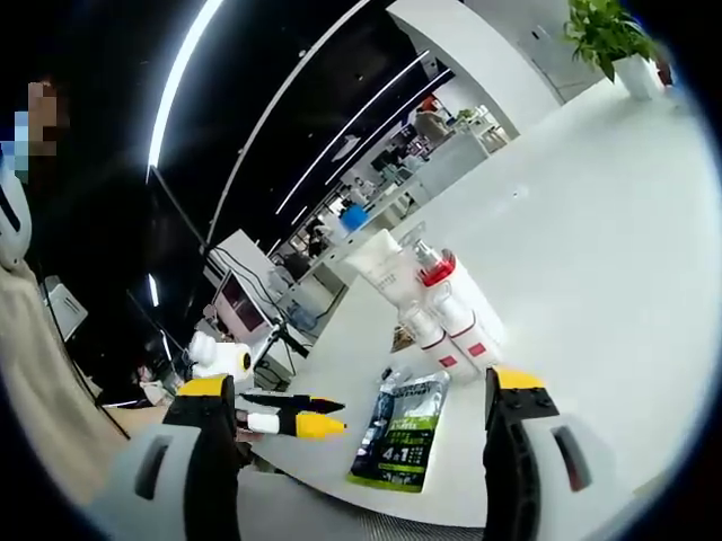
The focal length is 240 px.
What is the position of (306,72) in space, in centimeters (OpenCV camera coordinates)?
(-63.5, -237.1, 206.9)

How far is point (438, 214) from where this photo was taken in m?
0.819

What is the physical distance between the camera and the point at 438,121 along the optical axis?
3.025m

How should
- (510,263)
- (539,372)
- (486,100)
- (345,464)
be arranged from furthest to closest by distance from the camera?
(486,100), (510,263), (345,464), (539,372)

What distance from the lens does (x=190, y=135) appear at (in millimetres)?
1692

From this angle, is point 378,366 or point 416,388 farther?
point 378,366

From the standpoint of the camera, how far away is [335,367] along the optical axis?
0.503 metres

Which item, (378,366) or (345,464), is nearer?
(345,464)

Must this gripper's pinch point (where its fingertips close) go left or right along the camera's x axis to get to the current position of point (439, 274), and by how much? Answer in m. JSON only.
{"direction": "right", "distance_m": 0.063}

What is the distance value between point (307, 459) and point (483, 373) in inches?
12.09

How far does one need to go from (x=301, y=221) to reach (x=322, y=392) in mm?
5184

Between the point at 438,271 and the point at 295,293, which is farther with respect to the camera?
the point at 295,293

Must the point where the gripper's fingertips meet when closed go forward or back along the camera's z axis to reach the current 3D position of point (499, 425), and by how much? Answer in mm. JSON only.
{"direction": "back", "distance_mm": 66}

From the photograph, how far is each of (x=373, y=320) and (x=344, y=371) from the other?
0.146m

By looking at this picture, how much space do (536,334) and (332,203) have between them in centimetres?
536.1

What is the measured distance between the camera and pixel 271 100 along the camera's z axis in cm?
210.3

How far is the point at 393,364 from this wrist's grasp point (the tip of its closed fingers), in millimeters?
257

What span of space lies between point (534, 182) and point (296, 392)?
2.570ft

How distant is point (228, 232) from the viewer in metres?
4.201

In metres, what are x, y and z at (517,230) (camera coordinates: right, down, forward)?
(0.288, -0.072, 0.360)

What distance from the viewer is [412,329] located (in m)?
0.212

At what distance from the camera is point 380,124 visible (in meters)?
4.438

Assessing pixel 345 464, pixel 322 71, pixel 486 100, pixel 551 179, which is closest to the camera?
pixel 345 464

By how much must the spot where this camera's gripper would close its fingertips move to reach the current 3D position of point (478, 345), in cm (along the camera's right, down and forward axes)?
(9.9, 1.5, 6.5)

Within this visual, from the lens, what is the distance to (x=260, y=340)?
2.295 feet

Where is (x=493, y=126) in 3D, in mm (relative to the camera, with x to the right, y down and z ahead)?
(1453, -1550, 1924)

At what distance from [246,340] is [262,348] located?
248 mm
